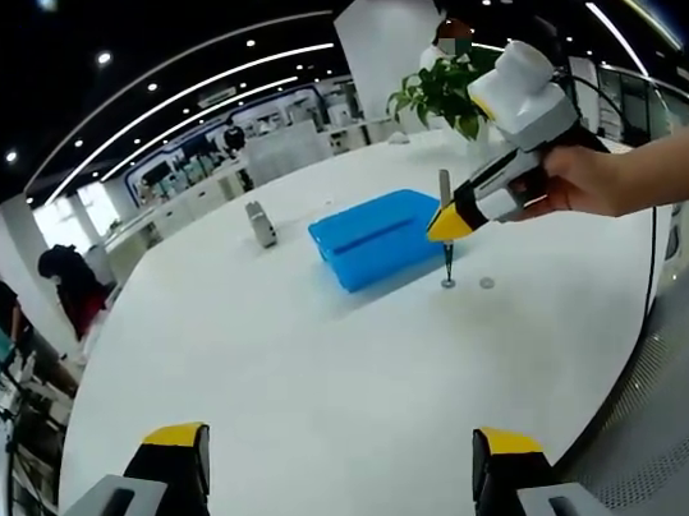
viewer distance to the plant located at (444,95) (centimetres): 58.2
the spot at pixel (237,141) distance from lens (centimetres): 443.9
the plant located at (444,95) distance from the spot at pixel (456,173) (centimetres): 23.1
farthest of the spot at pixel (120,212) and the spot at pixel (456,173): spot at pixel (120,212)
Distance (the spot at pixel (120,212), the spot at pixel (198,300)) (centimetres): 569.2
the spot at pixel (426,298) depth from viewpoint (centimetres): 27.1
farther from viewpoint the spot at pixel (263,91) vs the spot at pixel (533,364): spot at pixel (263,91)
